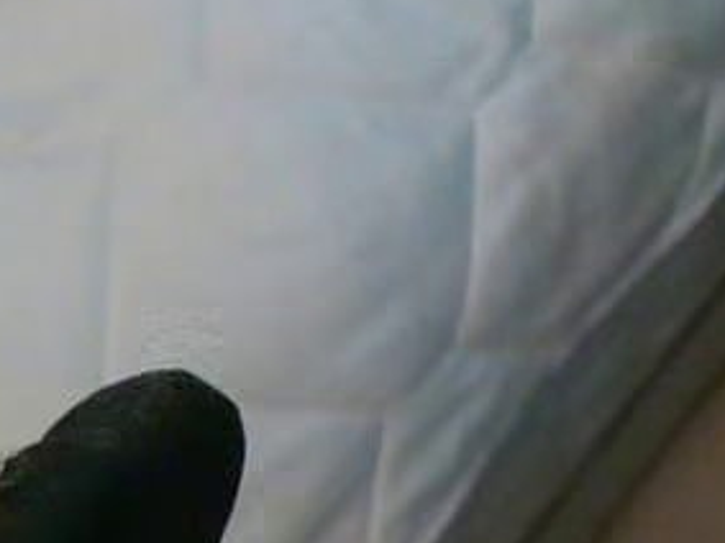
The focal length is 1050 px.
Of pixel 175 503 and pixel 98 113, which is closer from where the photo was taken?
pixel 175 503

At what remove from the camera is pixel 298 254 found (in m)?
0.351

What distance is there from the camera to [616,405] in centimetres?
56.5

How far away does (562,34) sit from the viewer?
0.375 metres

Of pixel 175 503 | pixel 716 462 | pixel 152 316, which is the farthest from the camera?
pixel 716 462

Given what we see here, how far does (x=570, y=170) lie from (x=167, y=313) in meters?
0.152

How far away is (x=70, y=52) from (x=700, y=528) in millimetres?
641

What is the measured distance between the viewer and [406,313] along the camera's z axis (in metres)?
0.362

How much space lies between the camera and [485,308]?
14.83 inches

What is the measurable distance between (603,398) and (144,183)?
27.8 centimetres

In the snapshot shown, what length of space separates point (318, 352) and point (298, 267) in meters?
0.029

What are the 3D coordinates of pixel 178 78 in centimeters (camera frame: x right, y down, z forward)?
(-6.1, -6.5, 36.8)

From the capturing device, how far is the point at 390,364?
1.187 feet

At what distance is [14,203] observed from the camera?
1.182 ft

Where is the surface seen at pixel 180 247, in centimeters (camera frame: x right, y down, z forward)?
(-5.8, -0.7, 34.9)

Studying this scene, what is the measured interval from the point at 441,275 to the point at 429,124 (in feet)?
0.171

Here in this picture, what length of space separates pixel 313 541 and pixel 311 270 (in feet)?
0.310

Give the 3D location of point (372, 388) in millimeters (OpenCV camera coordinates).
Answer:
(4, 40, 360)

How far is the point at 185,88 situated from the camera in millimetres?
366

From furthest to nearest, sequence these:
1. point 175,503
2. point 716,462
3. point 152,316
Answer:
point 716,462 > point 152,316 > point 175,503

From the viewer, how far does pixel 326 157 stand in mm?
357

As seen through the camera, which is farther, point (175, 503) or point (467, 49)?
point (467, 49)
